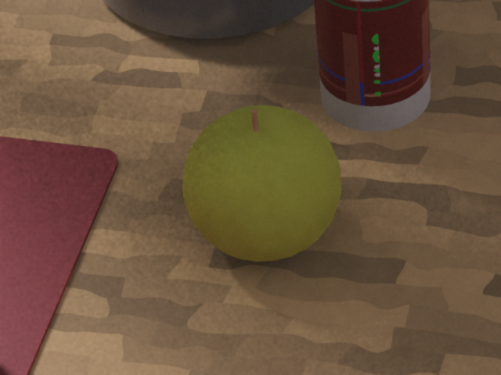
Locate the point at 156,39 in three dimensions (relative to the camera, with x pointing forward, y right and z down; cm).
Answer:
(85.9, -4.4, -6.9)

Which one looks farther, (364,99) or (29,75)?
(29,75)

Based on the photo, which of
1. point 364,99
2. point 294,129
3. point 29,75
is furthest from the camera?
point 29,75

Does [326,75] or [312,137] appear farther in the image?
[326,75]

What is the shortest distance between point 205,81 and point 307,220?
0.136m

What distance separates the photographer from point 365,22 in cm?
75.9

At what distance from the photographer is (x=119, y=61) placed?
0.849 m

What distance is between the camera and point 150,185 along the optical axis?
0.789 meters

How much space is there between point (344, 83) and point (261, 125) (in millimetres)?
76

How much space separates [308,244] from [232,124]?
0.185 feet

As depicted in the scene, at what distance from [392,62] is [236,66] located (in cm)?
9.3

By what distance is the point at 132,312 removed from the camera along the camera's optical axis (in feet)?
2.422

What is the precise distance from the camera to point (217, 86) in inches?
32.74

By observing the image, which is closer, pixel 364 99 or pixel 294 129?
pixel 294 129

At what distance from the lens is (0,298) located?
2.449 feet

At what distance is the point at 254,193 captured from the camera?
0.711 m

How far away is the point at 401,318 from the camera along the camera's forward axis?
0.724m

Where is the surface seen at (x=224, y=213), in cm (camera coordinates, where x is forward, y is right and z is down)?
(71.7, -1.0, 1.0)

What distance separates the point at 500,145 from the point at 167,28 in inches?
6.60

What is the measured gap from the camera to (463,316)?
0.723 m

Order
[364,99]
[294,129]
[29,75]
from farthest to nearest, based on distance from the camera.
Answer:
1. [29,75]
2. [364,99]
3. [294,129]

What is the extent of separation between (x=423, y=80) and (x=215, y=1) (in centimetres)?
10.5

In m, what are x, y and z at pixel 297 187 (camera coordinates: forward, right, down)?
(0.714, 0.018, 0.000)
